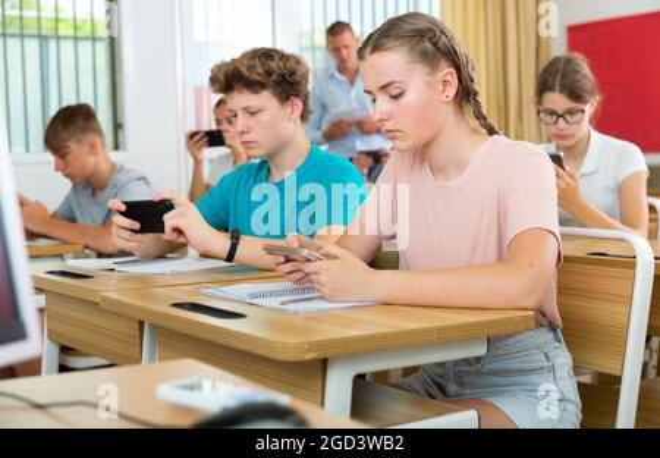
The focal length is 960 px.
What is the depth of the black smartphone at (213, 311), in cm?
152.5
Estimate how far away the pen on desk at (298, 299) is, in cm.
161.8
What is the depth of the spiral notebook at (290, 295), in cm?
166.0
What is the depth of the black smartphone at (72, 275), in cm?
219.9
